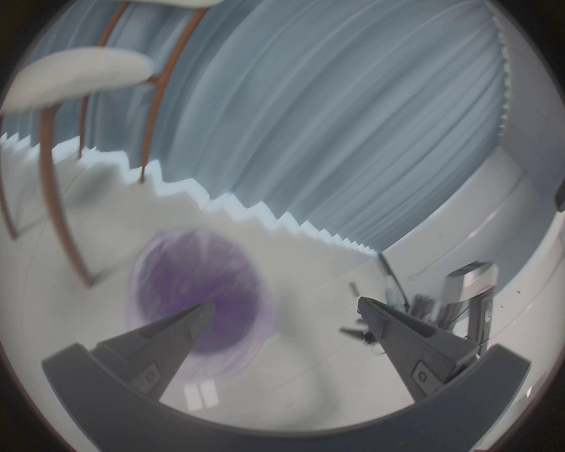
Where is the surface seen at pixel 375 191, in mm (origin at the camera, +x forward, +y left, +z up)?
(944, -645, 240)

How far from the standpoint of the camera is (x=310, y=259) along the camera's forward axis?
2.888ft

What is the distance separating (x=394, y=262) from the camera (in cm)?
199.3

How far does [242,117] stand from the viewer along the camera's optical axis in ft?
1.406

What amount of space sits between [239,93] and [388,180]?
39.02 inches

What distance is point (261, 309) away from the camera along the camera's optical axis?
25.3 cm

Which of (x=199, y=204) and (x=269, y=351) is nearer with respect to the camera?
(x=269, y=351)

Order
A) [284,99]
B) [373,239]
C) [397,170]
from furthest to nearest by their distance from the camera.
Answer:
[373,239]
[397,170]
[284,99]

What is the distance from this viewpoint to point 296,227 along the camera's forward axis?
3.312 ft

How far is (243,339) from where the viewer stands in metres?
0.195

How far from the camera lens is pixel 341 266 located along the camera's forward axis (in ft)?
3.600

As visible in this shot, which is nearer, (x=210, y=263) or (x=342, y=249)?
(x=210, y=263)

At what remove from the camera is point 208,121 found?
42.8 cm

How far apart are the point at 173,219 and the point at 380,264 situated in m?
2.491

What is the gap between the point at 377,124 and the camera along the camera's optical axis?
519 mm

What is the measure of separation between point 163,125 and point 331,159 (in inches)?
27.25

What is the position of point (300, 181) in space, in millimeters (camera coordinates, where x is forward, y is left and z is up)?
(724, -84, 218)

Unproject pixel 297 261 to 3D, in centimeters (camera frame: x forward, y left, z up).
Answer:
(79.3, -7.7, -18.8)

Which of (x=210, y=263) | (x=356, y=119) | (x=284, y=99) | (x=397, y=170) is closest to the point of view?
(x=210, y=263)

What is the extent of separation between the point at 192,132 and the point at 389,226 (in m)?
1.848

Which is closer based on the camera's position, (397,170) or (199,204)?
(199,204)

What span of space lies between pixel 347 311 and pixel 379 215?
87.7cm

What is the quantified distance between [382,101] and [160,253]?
2.878ft
